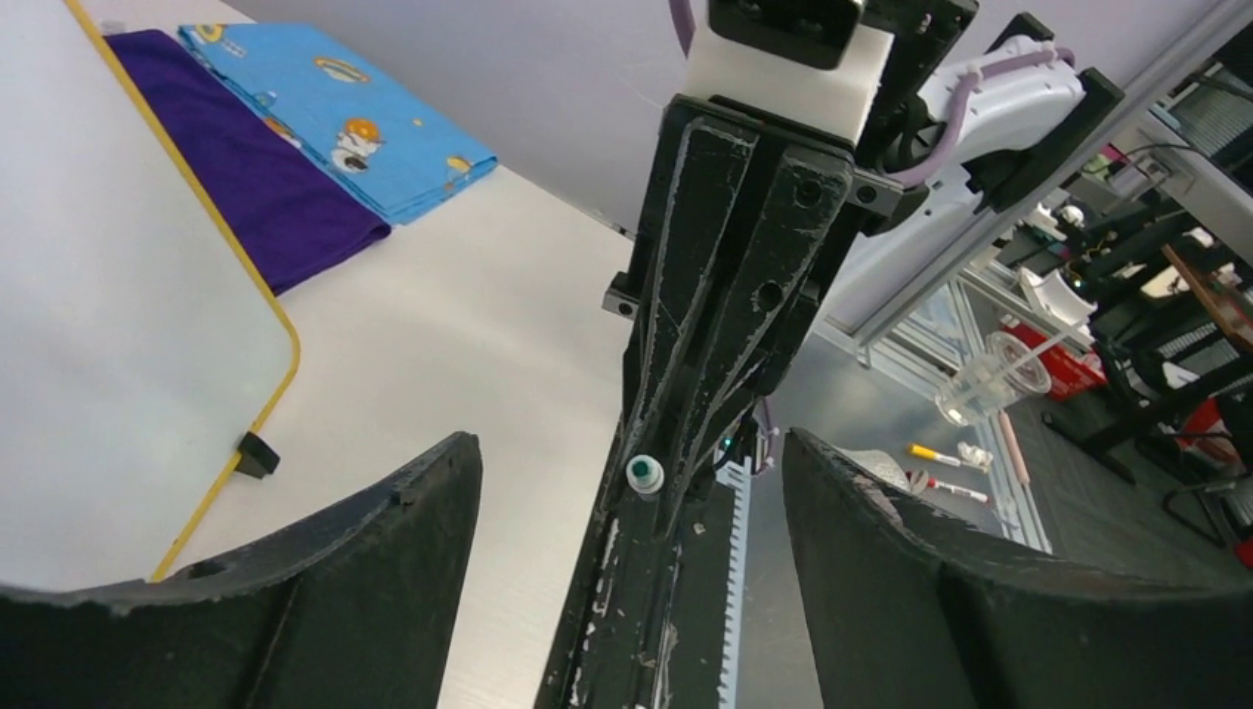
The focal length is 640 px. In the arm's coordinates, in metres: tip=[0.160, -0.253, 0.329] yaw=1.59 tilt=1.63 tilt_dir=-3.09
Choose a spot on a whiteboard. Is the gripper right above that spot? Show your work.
Whiteboard: pixel (145, 336)
Going straight down, the gripper lands: below the picture
Offset right in the picture ≈ -0.177 m
Offset up in the picture ≈ 0.143 m
Picture right, in the arm's axes = (cos(yaw), sin(yaw)) = (cos(1.59), sin(1.59)) = (-0.019, 1.000)
Picture up, in the arm's axes = (-sin(yaw), cos(yaw)) = (-1.000, -0.019)
Move = offset right × picture right + offset up × picture up = -0.177 × (-0.019, 1.000) + 0.143 × (-1.000, -0.019) = (-0.140, -0.180) m
Target = tip + move = (0.160, -0.253) + (-0.140, -0.180) = (0.020, -0.433) m
Distance to move = √((-0.140)² + (-0.180)²) = 0.228 m
Lined up (within 0.02 m)? 0.228 ≥ 0.02, so no
